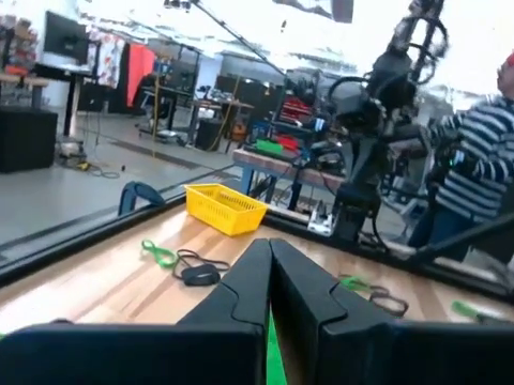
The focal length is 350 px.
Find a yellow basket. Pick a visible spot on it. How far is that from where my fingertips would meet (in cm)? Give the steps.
Where the fingertips would meet: pixel (272, 256), depth ~ 11.0 cm
Yellow basket: pixel (217, 204), depth ~ 66.8 cm
Ahead = object depth - fingertip depth = 66.8 - 11.0 = 55.8 cm
Right of the fingertips ~ -5.2 cm
Down from the fingertips ~ -0.1 cm
Distance = sqrt(ahead**2 + right**2 + down**2) = sqrt(55.8**2 + (-5.2)**2 + (-0.1)**2) = 56.0 cm
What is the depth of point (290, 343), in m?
0.079
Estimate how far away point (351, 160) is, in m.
0.582
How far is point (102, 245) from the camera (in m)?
0.515
